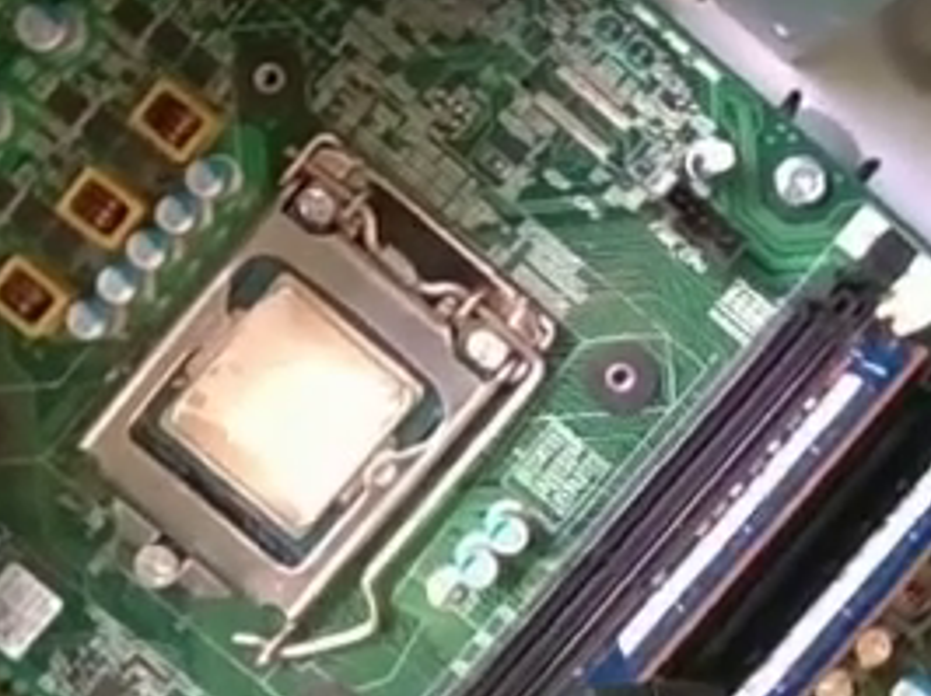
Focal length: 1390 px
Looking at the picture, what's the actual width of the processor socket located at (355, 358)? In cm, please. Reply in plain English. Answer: Approximately 6.8 centimetres.
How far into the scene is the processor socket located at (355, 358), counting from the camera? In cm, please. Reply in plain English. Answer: It's 22.2 centimetres away.
